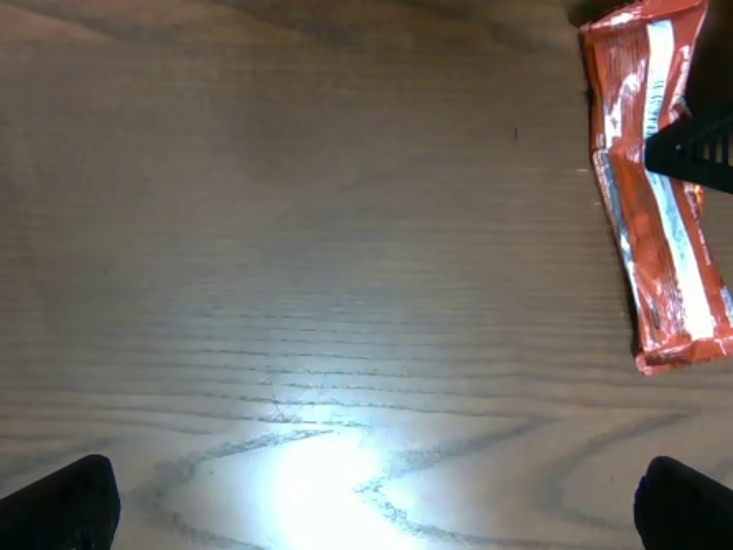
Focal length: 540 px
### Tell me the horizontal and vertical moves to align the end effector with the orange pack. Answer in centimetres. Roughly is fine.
Right 12cm and up 7cm

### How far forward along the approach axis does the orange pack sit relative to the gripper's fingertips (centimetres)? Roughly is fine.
20cm

